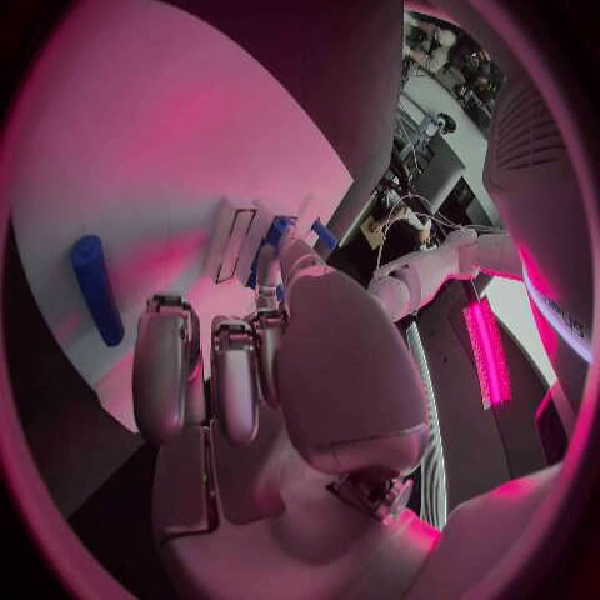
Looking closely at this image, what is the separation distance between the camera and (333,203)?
0.900 feet

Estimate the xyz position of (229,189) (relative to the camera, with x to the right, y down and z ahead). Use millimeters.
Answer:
(-42, -55, 93)

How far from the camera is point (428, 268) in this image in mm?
337

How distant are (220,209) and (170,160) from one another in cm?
4.5

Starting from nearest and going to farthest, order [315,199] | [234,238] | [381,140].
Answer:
[234,238] → [315,199] → [381,140]

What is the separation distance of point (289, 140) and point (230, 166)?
0.051 metres

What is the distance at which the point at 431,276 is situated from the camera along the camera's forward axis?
335 mm

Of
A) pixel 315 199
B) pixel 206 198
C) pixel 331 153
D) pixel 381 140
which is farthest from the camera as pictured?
pixel 381 140

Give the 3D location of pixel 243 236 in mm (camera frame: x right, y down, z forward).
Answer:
(-38, -36, 114)

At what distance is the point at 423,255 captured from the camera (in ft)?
1.144

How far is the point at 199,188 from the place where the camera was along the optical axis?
0.075m

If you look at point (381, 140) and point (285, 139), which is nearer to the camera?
point (285, 139)

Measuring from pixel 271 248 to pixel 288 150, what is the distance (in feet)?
0.207

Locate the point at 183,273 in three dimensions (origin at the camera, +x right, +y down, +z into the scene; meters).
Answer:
(-0.079, -0.014, 0.101)

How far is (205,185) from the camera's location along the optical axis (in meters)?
0.077

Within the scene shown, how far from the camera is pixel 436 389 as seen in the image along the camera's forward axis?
5.588ft

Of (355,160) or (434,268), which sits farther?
(434,268)

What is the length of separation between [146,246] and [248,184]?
71mm

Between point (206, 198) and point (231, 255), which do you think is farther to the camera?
point (231, 255)

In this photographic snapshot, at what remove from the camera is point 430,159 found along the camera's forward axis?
93.8cm

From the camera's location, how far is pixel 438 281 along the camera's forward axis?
1.109 feet

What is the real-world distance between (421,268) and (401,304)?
0.329 ft

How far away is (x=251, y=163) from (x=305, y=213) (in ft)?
0.379
